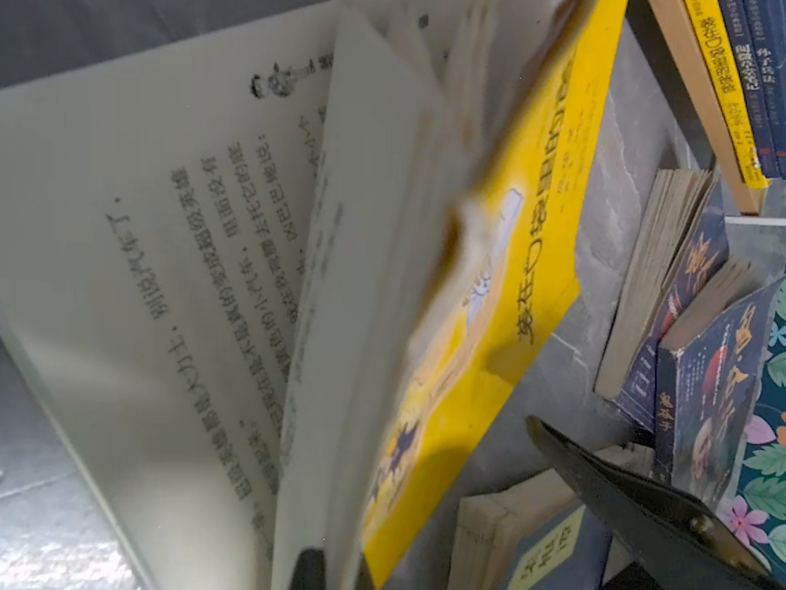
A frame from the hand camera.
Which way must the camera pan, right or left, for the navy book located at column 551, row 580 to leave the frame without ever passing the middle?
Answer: left
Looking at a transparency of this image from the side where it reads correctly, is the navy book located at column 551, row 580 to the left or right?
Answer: right
